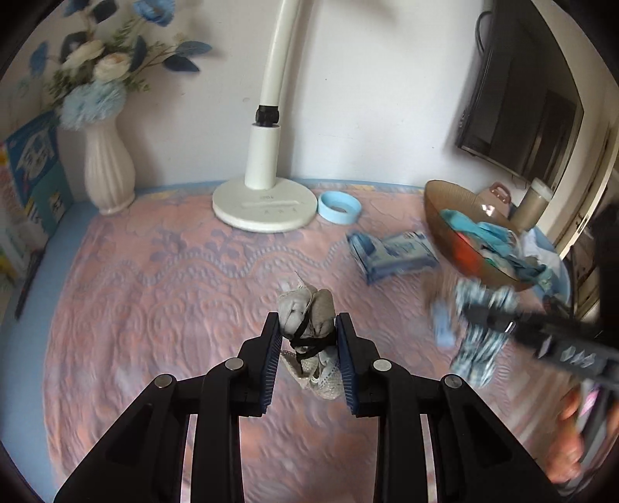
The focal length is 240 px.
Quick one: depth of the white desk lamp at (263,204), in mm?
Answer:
317 millimeters
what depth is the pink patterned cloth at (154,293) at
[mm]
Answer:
204 millimeters
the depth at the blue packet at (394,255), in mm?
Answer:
253 millimeters
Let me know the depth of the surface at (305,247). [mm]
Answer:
295 millimeters
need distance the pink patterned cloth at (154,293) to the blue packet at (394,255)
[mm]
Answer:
260 millimeters
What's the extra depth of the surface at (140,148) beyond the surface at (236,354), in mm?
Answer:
111 millimeters
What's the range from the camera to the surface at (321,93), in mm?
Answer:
333 millimeters
